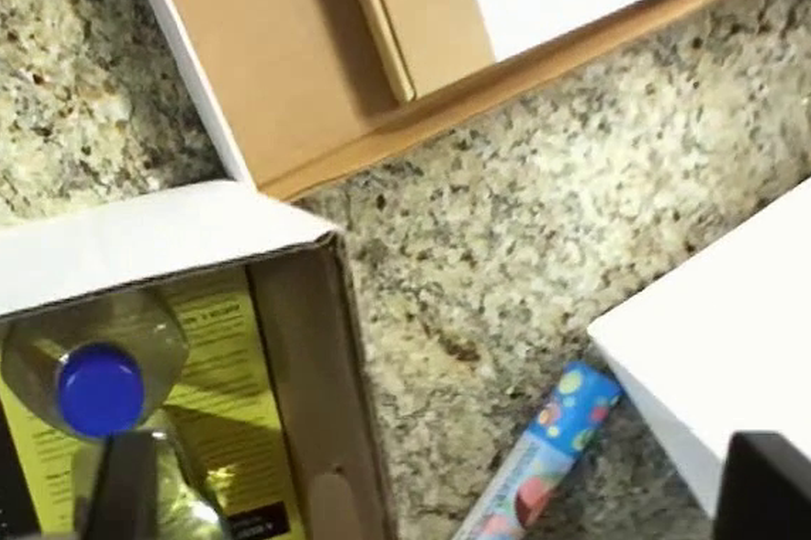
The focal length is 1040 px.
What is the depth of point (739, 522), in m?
0.16
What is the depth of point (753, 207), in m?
0.64
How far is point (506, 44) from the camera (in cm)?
54.7
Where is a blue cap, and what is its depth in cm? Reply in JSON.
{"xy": [104, 377], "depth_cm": 35.3}
